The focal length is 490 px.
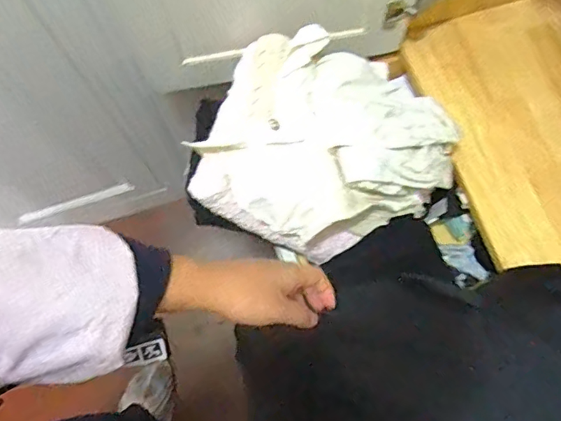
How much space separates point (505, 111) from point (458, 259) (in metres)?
0.236

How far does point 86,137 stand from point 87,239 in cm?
52.0

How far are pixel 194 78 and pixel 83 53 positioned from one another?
0.159 metres

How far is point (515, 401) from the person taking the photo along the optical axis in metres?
0.577

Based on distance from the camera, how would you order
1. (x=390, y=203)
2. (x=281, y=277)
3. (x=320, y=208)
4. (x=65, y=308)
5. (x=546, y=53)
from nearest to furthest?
(x=65, y=308) → (x=281, y=277) → (x=320, y=208) → (x=390, y=203) → (x=546, y=53)

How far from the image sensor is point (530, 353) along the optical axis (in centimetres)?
58.8

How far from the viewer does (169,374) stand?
113.4 cm

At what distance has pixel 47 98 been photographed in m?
0.733

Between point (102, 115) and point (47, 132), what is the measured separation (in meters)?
0.098

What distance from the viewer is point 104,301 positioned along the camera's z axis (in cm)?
32.1

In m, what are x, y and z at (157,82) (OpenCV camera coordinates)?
(-0.185, -0.193, 0.733)

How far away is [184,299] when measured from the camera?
0.367 meters

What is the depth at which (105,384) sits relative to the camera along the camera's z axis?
43.60 inches

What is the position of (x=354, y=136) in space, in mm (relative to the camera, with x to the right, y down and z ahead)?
(86, -85, 562)

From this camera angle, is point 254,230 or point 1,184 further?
point 1,184

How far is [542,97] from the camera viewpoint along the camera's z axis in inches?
29.13

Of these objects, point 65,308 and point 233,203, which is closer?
point 65,308

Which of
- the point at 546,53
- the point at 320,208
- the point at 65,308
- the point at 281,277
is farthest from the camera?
the point at 546,53

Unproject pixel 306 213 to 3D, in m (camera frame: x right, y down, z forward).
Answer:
(0.031, 0.003, 0.563)

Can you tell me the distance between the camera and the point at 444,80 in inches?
28.84

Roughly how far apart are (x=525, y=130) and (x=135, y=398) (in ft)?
3.120

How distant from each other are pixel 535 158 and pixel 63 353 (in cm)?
67.7

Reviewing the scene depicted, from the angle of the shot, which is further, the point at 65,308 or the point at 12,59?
the point at 12,59
